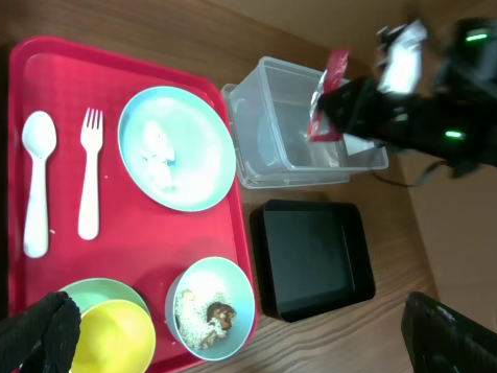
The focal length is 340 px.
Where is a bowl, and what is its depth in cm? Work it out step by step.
Location: (215, 272)
Opposite edges: (180, 276), (245, 340)
Size in pixels = sqrt((245 - 180)^2 + (340 - 276)^2) = 91 px
True size ≈ 11.7 cm
Distance from the camera = focal length * true size / size in pixels = 340 * 11.7 / 91 = 43.7 cm
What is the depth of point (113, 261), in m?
0.395
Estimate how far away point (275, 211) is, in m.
0.585
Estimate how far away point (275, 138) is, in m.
0.483
